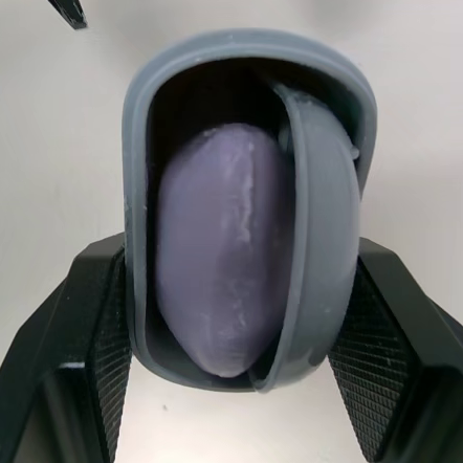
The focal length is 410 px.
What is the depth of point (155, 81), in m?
0.06
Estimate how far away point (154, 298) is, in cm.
7.2
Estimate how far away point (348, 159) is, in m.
0.06
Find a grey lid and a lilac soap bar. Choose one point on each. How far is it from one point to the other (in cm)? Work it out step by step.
Grey lid: at (323, 243), depth ≈ 5.8 cm
Lilac soap bar: at (215, 243), depth ≈ 5.9 cm
Gap in the image plane ≈ 1.5 cm
Depth gap = 5.9 - 5.8 = 0.1 cm
Distance = √(gap in the image plane² + depth gap²) = √(1.5² + 0.1²) = 1.5 cm
